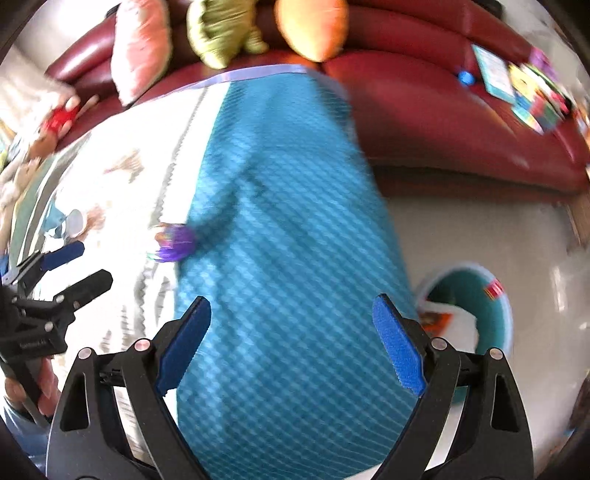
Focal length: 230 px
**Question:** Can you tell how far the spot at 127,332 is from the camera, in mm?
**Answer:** 196 mm

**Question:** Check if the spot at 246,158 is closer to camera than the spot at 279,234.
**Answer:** no

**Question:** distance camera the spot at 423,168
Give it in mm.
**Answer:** 513 mm

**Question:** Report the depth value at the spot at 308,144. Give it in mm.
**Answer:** 287 mm

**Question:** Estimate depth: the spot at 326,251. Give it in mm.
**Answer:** 228 mm

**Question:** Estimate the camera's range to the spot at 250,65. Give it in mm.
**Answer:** 530 mm

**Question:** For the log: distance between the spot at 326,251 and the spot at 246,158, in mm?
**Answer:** 158 mm

